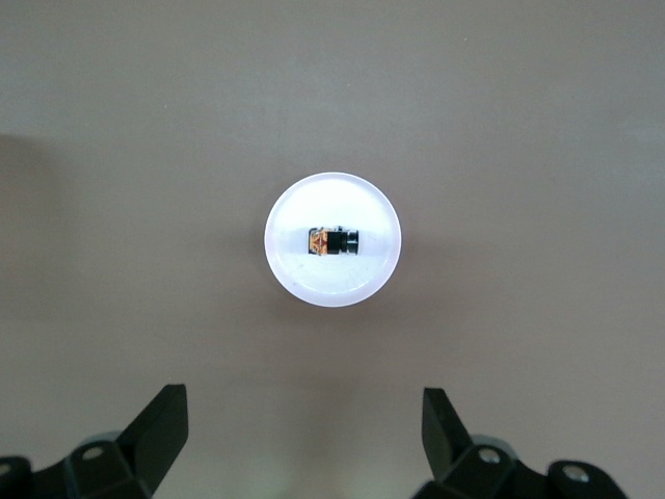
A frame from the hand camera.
What's the actual width across the plate? No need to be exact. Answer in a sentence. Answer: To fit around the plate, the fingers should spread 19 cm.
